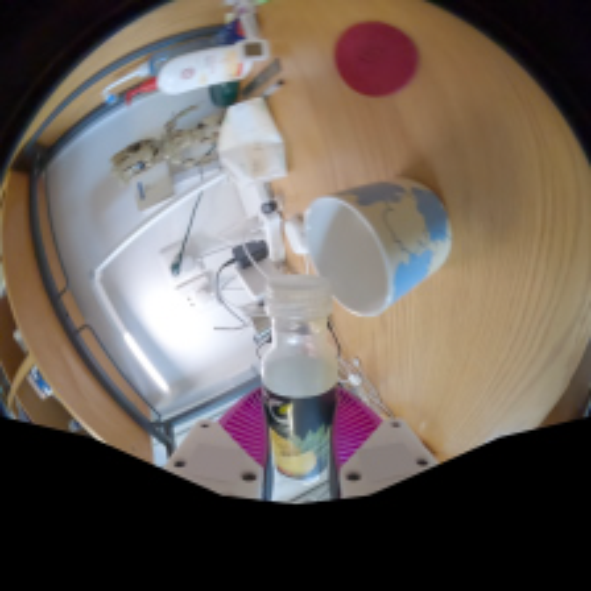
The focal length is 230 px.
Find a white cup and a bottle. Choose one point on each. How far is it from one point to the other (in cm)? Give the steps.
White cup: at (368, 225), depth ≈ 10.4 cm
Bottle: at (299, 378), depth ≈ 10.3 cm
Difference across the image ≈ 8.0 cm
Depth difference = 10.4 − 10.3 = 0.1 cm
Straight-line distance = √(difference across the image² + depth difference²) = √(8.0² + 0.1²) = 8.0 cm
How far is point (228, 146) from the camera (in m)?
0.261
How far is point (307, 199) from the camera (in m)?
0.292
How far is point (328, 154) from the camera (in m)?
0.209
